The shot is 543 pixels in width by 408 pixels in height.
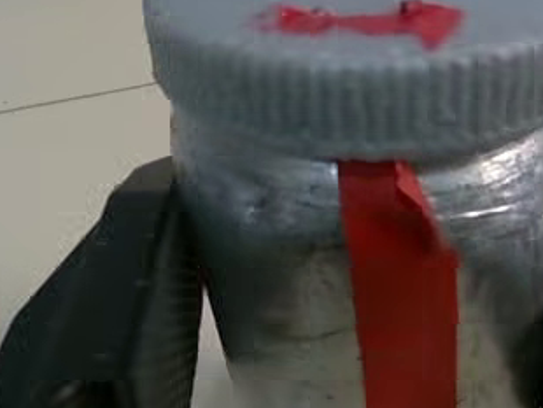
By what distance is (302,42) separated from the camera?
0.187 feet

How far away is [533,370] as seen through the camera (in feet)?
0.245

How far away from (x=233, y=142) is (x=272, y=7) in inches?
0.51

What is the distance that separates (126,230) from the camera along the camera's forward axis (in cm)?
7.4

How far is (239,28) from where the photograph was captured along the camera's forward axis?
60 millimetres

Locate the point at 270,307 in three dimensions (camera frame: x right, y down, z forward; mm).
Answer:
(0, 10, 70)

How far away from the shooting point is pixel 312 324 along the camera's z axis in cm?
6.8

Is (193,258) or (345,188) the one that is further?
(193,258)

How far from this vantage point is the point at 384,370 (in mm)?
68

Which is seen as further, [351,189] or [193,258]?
[193,258]

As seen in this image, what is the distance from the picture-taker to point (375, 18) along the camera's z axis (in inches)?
2.34

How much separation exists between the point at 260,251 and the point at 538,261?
0.026 metres

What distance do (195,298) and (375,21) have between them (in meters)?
0.040

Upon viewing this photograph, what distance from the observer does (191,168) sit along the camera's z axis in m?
0.071

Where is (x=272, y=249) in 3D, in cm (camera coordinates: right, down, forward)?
(0.0, 0.4, 6.6)

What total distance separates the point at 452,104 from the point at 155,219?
0.113ft

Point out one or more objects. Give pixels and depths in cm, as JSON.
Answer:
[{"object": "lid", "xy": [379, 21], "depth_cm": 5.9}]
